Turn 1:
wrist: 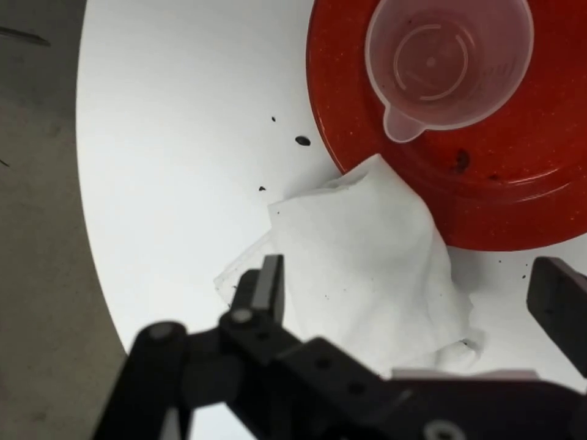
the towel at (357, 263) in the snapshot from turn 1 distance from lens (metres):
0.311
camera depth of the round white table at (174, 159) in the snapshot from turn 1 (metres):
0.374
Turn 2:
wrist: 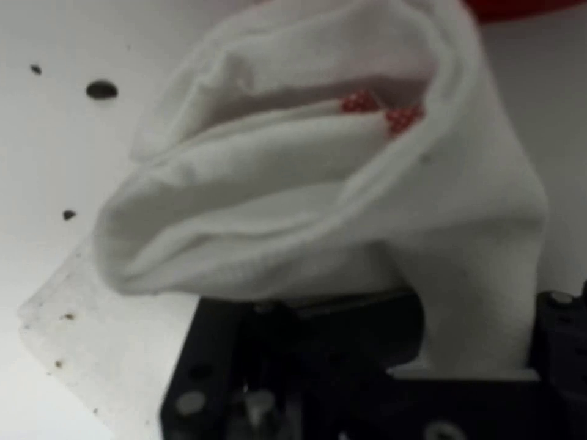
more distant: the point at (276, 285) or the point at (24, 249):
point at (24, 249)
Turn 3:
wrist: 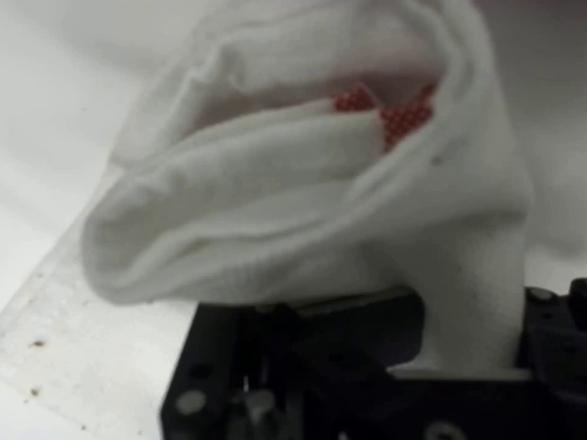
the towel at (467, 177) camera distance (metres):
0.124
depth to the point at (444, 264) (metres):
0.129
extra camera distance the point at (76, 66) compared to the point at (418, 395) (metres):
0.061
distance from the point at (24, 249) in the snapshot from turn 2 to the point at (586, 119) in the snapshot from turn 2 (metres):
0.218
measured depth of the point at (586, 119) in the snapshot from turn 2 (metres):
0.136
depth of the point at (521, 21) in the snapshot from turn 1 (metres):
0.224
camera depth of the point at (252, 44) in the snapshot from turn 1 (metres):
0.342
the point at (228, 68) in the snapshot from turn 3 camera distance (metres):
0.133
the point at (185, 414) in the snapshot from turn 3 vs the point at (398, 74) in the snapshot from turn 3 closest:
point at (185, 414) in the snapshot from turn 3
